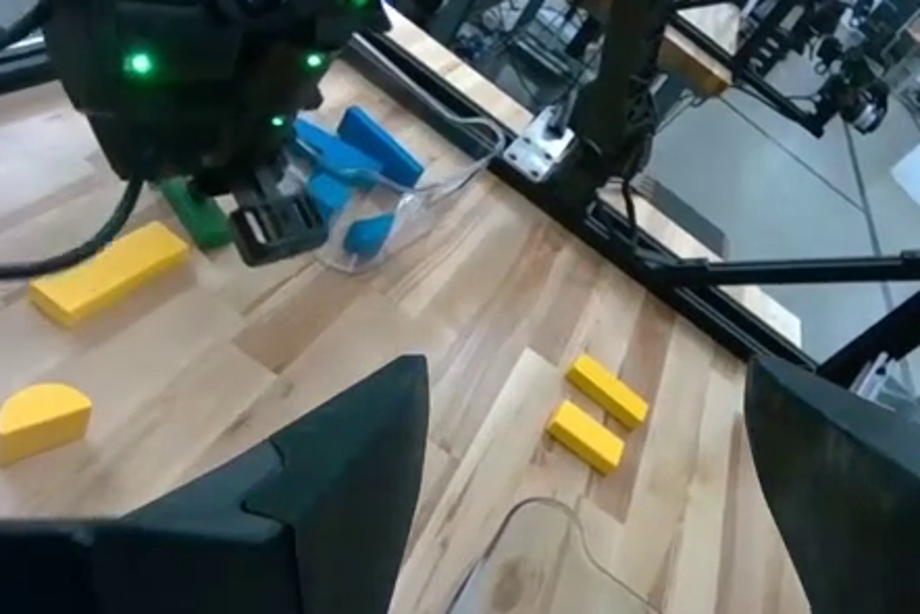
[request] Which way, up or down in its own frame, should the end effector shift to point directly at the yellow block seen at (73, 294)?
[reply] down
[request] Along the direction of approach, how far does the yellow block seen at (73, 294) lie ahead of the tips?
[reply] 251 millimeters
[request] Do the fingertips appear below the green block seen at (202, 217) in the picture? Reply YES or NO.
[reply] YES
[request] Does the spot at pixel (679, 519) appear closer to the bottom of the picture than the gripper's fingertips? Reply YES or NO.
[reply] YES
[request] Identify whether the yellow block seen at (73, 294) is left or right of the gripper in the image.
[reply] left
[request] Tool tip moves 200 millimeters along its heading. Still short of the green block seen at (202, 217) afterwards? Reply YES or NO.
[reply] YES
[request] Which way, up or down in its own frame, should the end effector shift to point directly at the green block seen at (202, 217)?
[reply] down
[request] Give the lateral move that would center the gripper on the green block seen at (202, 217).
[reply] 240 millimeters to the left
